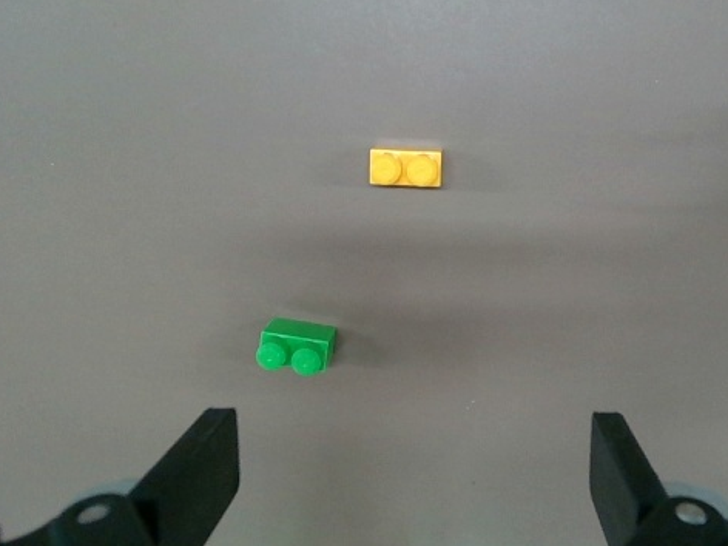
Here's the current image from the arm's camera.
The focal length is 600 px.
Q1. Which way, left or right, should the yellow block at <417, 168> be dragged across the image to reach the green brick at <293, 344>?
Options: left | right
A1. left

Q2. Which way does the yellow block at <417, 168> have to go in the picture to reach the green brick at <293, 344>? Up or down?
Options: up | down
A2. down

